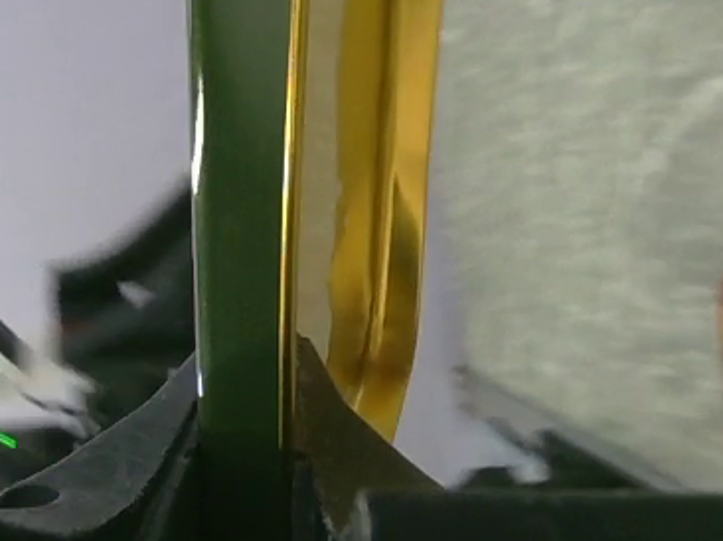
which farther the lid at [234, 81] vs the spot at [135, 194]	The spot at [135, 194].
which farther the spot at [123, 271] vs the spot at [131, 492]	The spot at [123, 271].
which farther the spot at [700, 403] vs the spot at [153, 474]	The spot at [700, 403].
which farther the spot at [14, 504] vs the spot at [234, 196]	The spot at [234, 196].
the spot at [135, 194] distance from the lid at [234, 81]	808 mm.
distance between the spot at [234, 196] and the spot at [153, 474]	33 mm.
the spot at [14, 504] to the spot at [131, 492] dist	11 mm.
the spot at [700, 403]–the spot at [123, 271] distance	429 mm.
